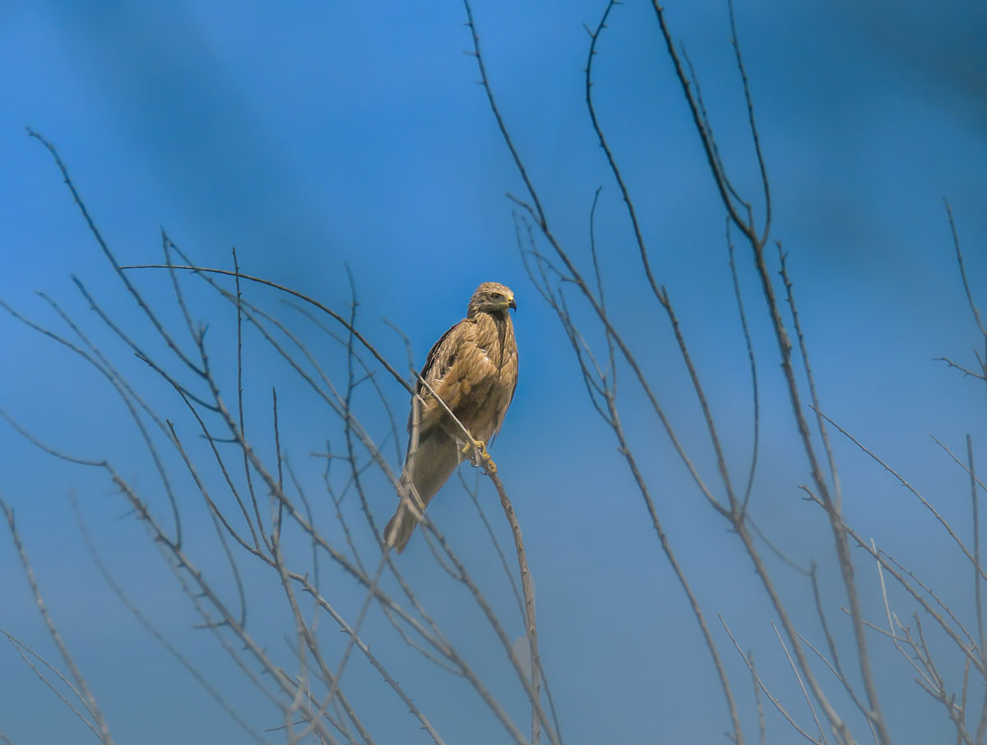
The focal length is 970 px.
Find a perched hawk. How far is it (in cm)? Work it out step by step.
Position in the image: (465, 395)
Edge pixels: (396, 548), (507, 288)
Size in the image = √((507 − 396)² + (548 − 288)²) = 283 px
True size ≈ 48.0 cm
Depth = focal length × true size ÷ size in the image = 970 × 48.0 ÷ 283 = 164.5 cm
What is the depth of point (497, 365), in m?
1.635
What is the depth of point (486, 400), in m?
1.645
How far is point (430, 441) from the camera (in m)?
1.640
